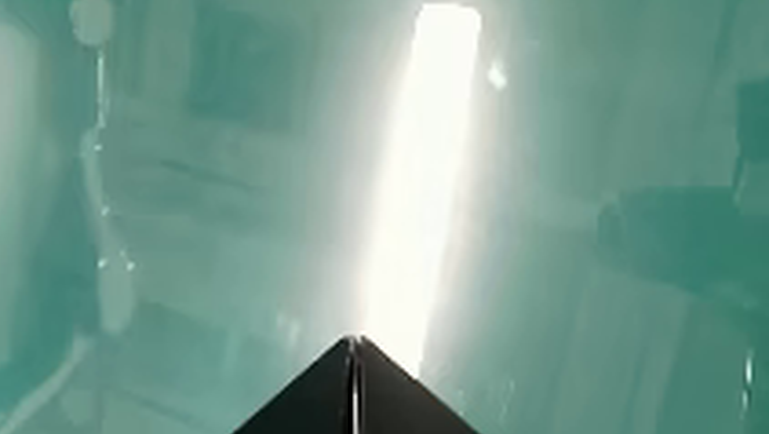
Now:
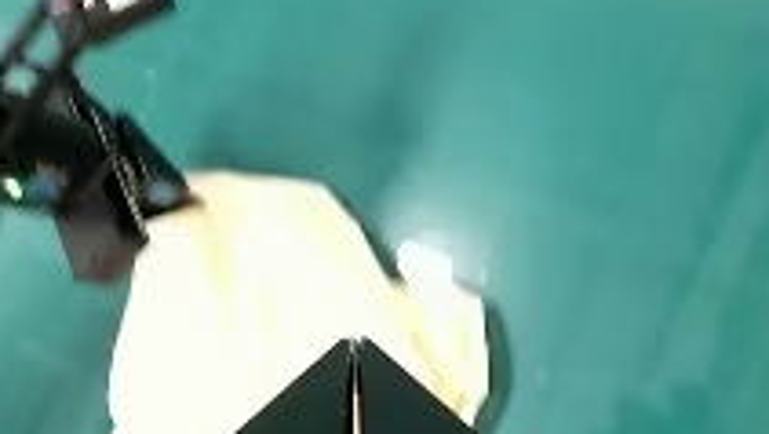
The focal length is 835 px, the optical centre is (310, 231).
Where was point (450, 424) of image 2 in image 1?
on the gripper
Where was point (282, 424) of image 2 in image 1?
on the gripper
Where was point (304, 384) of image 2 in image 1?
on the gripper
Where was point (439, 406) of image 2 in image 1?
on the gripper
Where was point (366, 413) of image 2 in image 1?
on the gripper
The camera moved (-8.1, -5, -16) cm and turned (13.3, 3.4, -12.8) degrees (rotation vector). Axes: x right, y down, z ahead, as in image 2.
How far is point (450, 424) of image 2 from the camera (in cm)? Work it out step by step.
Same point in image 1: it moves with the camera, so can't triangulate
Estimated depth ≈ 12.4 cm
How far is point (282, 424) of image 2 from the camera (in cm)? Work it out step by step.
Same point in image 1: it moves with the camera, so can't triangulate
Estimated depth ≈ 12.4 cm
